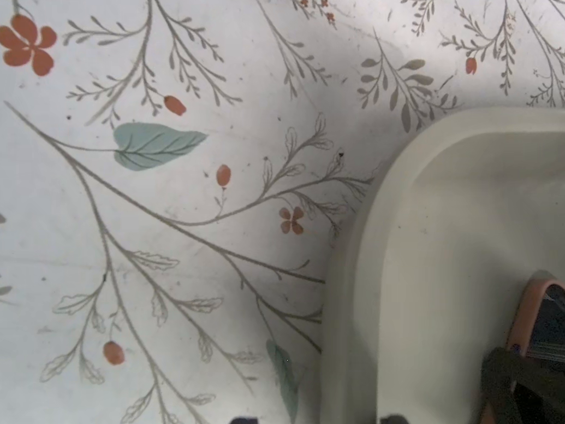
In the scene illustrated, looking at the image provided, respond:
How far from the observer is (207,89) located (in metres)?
0.152

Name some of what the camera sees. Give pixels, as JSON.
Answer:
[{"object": "box", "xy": [527, 172]}]

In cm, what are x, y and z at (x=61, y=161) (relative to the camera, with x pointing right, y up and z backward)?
(-7.5, 1.6, -13.4)

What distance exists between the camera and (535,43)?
0.218 m

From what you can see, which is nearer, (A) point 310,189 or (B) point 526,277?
(A) point 310,189

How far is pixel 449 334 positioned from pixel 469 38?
5.97 inches

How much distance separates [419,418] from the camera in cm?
15.9

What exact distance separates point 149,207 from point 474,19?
19.8 centimetres

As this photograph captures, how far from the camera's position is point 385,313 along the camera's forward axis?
161 mm

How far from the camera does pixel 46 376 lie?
4.88 inches

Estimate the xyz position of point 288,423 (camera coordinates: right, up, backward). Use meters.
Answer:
(0.003, -0.079, -0.144)

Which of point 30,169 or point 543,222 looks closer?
point 30,169

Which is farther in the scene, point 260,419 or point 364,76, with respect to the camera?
point 364,76

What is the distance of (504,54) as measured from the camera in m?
0.209

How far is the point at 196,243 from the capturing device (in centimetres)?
14.3

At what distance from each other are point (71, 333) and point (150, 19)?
11.1 cm

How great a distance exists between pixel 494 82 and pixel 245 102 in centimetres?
14.6

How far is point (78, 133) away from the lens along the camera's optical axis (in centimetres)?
13.6
